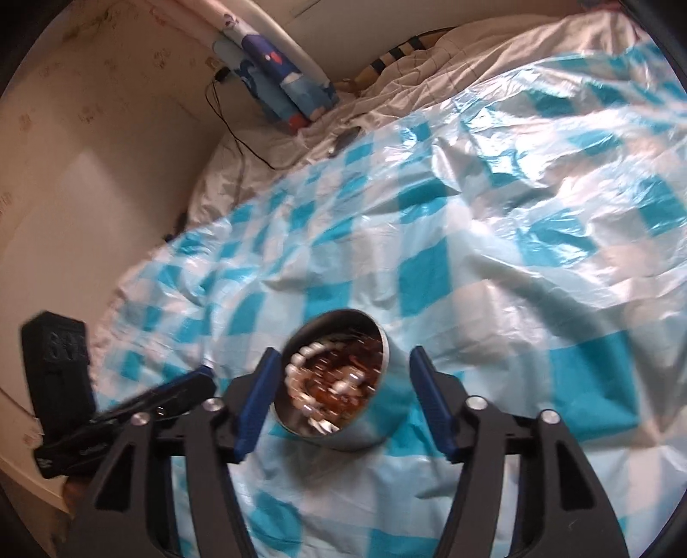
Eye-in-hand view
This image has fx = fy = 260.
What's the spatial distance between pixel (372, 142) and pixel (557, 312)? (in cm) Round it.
Looks like 45cm.
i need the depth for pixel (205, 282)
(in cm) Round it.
Maybe 49cm.
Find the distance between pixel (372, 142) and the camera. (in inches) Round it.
Maybe 17in.
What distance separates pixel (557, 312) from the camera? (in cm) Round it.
Close to 11cm.
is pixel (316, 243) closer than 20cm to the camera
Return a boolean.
false
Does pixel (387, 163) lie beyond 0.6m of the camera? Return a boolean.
false
